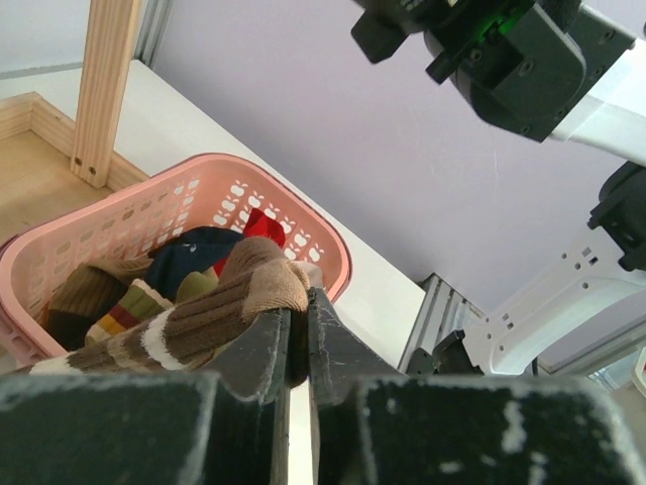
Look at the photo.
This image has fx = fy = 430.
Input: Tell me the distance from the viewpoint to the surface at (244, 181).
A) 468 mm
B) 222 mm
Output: A)
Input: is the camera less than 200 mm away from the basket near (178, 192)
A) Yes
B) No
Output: B)
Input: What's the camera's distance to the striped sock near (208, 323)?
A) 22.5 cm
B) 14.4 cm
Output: B)
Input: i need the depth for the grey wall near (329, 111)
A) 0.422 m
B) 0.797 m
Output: B)
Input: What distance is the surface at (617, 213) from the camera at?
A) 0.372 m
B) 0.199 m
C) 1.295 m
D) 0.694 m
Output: A)
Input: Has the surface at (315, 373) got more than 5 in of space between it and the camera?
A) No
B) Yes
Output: A)
